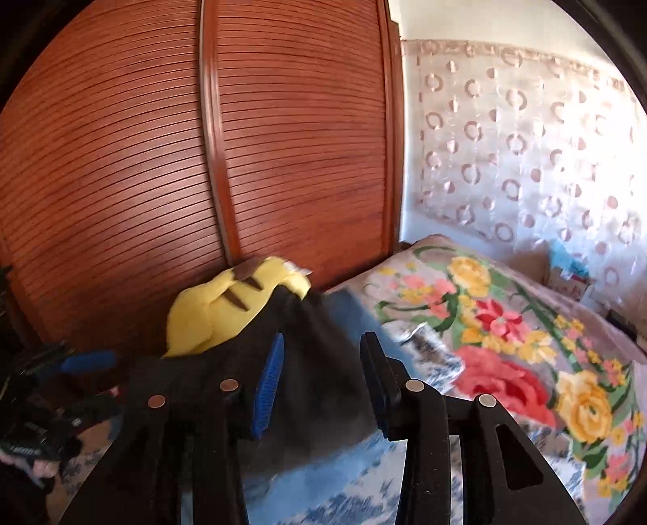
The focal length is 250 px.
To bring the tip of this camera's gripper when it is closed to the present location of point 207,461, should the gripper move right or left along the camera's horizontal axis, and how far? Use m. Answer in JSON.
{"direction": "left", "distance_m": 0.028}

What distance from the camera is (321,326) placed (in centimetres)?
16.8

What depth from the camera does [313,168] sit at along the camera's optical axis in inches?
29.44

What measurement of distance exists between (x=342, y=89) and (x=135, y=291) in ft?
2.94

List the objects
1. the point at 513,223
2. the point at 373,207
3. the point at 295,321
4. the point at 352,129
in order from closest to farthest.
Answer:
the point at 295,321, the point at 352,129, the point at 373,207, the point at 513,223

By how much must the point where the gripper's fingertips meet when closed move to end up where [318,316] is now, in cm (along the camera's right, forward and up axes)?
(-0.3, 4.5, 0.9)

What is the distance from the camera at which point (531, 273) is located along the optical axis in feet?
4.25

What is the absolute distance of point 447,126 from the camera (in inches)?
55.66

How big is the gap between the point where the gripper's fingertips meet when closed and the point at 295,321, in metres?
0.05

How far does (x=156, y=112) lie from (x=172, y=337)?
540 millimetres

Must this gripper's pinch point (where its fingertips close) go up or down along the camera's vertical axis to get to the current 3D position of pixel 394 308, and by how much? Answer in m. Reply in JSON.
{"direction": "down", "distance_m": 0.061}

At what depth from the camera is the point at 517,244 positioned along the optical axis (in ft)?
4.39

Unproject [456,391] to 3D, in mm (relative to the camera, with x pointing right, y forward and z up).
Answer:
(286, 436, -244)

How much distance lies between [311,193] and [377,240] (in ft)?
1.49

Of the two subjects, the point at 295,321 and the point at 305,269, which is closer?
the point at 295,321

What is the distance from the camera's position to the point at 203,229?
2.086 ft

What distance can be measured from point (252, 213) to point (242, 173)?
4.80 inches

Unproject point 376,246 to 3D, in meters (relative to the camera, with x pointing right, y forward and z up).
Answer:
(0.254, 1.134, 0.132)

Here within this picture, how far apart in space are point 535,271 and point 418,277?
1188mm

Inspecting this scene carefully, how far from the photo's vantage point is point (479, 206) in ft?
4.90

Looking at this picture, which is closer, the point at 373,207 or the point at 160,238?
the point at 160,238

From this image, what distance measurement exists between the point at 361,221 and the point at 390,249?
30.7 cm

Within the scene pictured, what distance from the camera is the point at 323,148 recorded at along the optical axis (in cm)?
73.9

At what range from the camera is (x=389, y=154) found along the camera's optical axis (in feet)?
3.04

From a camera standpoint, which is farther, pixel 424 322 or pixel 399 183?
pixel 399 183

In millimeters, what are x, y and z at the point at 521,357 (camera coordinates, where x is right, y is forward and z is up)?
(590, 538, -241)

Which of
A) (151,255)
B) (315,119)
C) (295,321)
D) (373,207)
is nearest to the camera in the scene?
(295,321)
